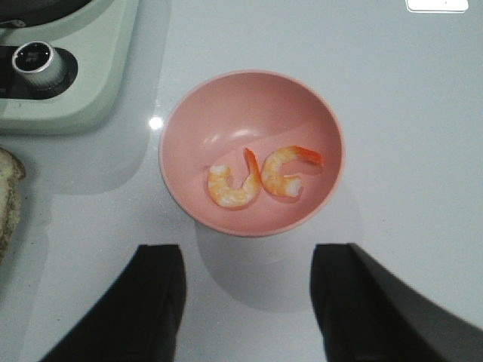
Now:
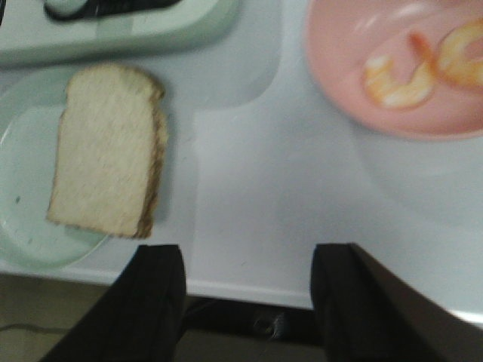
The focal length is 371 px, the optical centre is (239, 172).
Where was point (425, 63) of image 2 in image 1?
[253, 174]
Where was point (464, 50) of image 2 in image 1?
[279, 168]
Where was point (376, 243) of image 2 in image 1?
[208, 324]
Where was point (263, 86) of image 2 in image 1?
[125, 177]
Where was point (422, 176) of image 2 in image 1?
[248, 264]
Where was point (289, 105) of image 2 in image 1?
[146, 197]
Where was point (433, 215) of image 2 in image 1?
[254, 298]
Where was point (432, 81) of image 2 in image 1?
[257, 188]
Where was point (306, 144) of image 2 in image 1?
[158, 232]
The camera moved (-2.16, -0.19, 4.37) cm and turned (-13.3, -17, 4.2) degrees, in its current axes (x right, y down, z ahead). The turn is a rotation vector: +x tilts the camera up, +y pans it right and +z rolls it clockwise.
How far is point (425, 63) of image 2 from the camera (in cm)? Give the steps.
Match in image 1: (253, 174)
Lens distortion: small
With the camera's turn undone = (253, 174) rotated by (13.3, 17, -4.2) degrees = (367, 78)
Disparity in x = 367 - 425 = -58 px
Pixels from centre = 367 - 239 = 128 px
Depth = (focal length × move right - pixels from centre × move ahead) / disparity = (371 × (-2.16) - 128 × 4.37) / (-58) = (-801.36 - 559.36) / (-58) = -1360.72 / (-58) = 23.5 cm
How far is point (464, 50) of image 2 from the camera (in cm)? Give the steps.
Match in image 1: (279, 168)
Lens distortion: small
With the camera's turn undone = (279, 168) rotated by (13.3, 17, -4.2) degrees = (398, 68)
Disparity in x = 398 - 464 = -66 px
Pixels from centre = 398 - 239 = 159 px
Depth = (focal length × move right - pixels from centre × move ahead) / disparity = (371 × (-2.16) - 159 × 4.37) / (-66) = (-801.36 - 694.83) / (-66) = -1496.19 / (-66) = 22.7 cm
